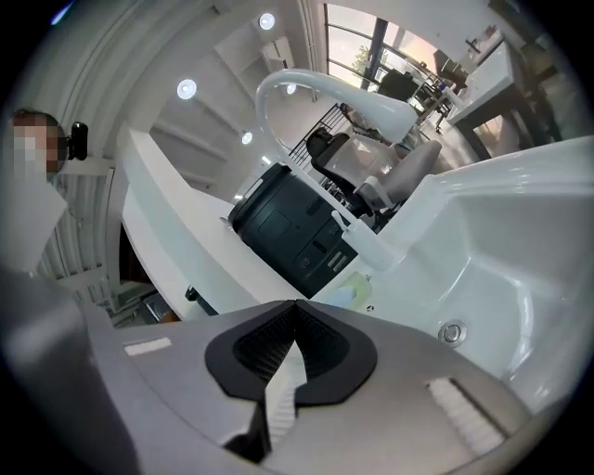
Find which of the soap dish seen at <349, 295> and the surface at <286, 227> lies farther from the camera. The surface at <286, 227>
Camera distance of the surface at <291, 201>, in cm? ~75.0 cm
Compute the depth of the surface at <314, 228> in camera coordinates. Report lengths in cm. ~73.6 cm
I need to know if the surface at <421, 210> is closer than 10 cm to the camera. No
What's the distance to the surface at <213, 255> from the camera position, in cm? ~46.9 cm
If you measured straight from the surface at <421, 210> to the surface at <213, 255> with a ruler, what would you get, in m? ~0.642 m
